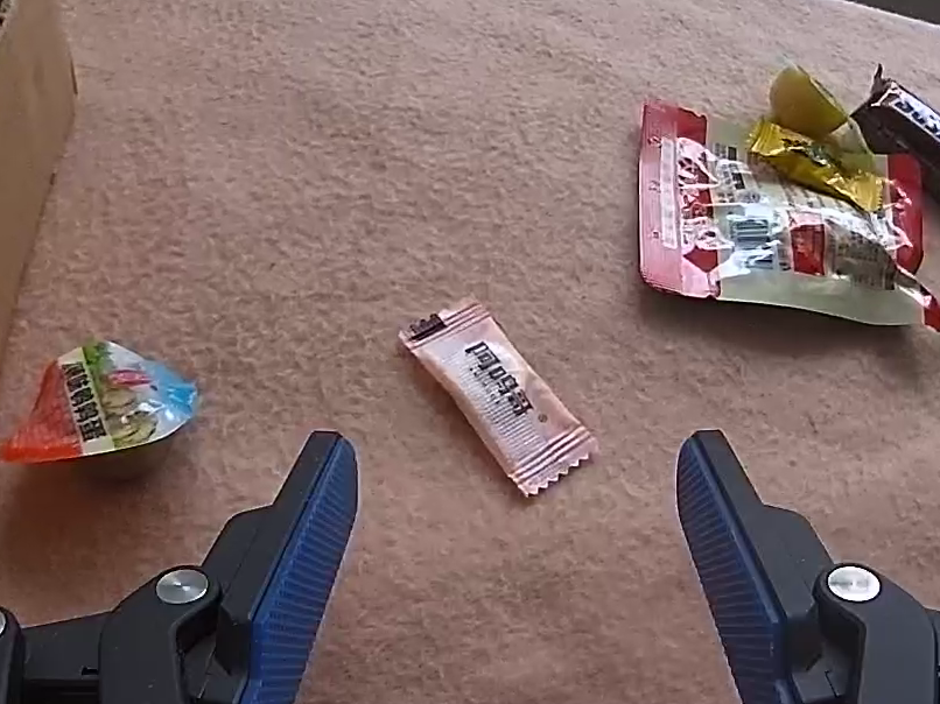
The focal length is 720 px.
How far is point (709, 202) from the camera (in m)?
0.20
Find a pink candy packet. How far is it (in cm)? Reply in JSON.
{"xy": [533, 435], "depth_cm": 15.5}
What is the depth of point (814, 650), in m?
0.07
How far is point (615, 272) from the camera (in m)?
0.19
